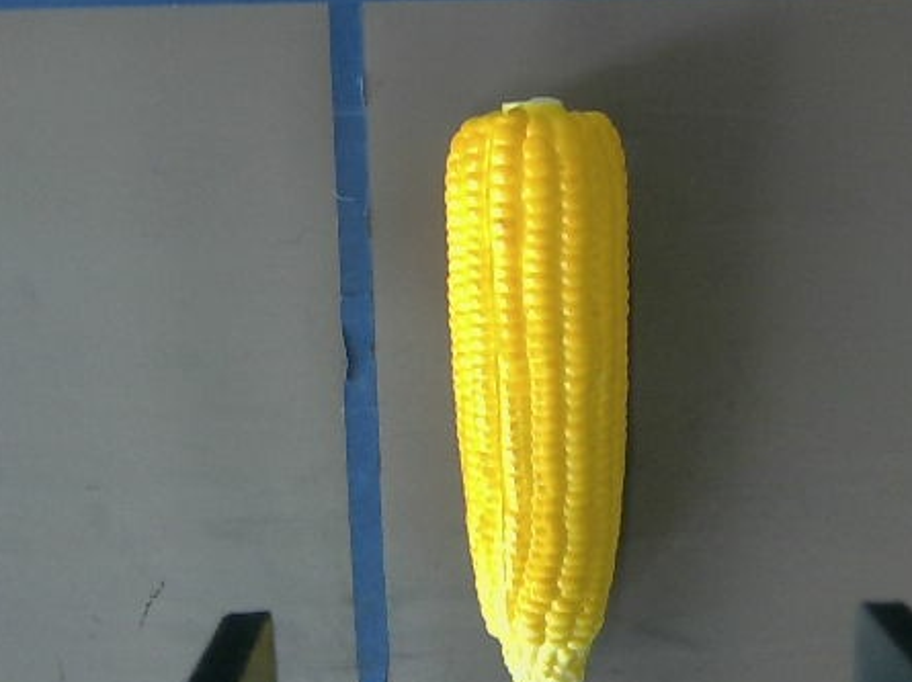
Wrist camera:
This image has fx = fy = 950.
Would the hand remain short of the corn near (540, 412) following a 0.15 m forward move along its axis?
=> no
